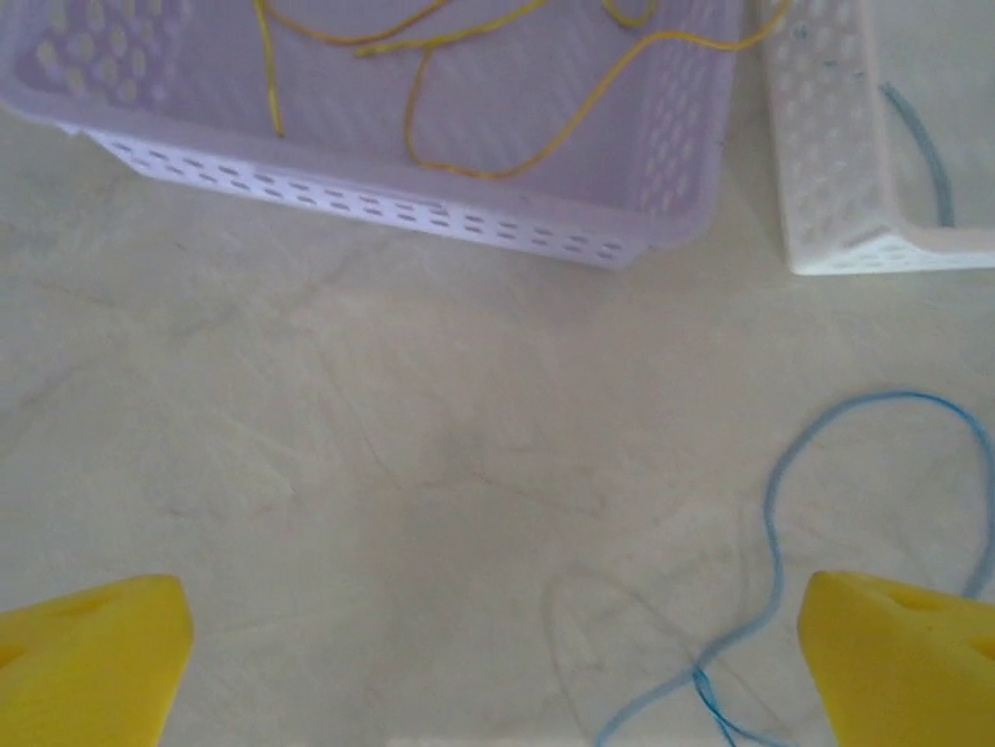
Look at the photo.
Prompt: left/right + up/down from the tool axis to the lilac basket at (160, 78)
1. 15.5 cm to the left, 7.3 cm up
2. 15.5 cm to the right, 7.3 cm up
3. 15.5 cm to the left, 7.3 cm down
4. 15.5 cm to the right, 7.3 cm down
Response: 1.

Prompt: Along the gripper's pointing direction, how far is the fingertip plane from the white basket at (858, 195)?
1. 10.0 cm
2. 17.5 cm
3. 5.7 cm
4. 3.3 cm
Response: 2.

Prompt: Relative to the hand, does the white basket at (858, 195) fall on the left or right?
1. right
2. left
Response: 1.

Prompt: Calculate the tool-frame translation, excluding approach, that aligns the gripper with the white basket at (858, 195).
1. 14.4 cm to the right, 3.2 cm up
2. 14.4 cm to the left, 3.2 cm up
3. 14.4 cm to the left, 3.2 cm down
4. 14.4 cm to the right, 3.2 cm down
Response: 1.

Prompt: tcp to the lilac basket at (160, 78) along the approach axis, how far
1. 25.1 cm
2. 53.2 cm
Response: 1.

